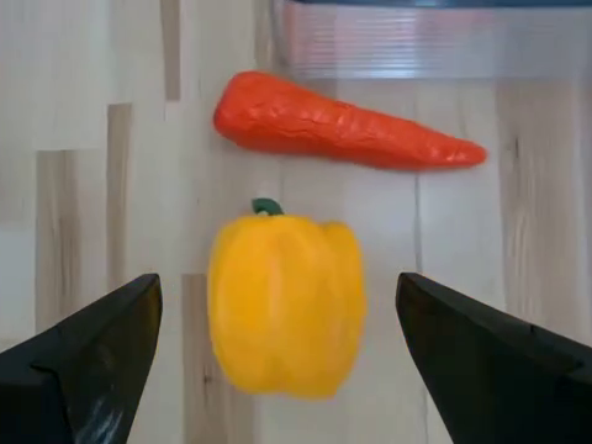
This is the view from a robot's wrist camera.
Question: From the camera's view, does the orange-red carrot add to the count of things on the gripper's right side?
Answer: Yes

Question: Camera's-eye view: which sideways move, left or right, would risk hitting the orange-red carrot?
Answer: Right

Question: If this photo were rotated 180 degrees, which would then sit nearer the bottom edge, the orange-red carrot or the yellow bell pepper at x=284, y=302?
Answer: The orange-red carrot

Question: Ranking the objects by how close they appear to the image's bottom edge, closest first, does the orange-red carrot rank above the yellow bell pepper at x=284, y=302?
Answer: No

